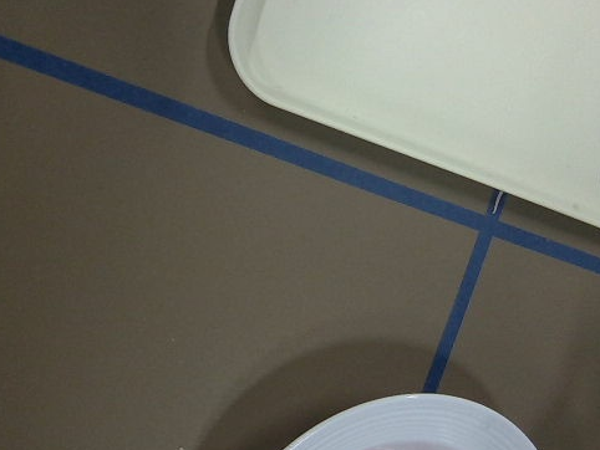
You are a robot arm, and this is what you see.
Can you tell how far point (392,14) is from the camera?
roughly 0.317 meters
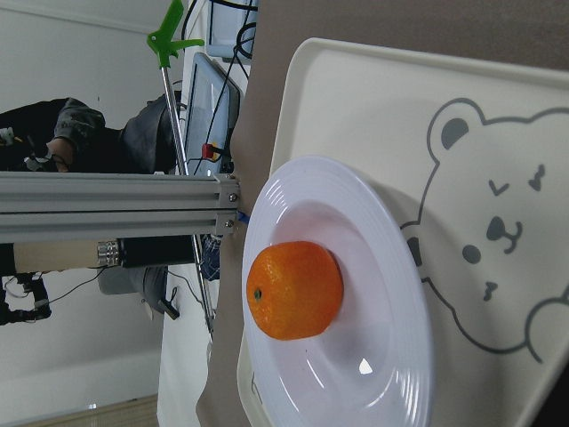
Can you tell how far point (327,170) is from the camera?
roughly 0.255 meters
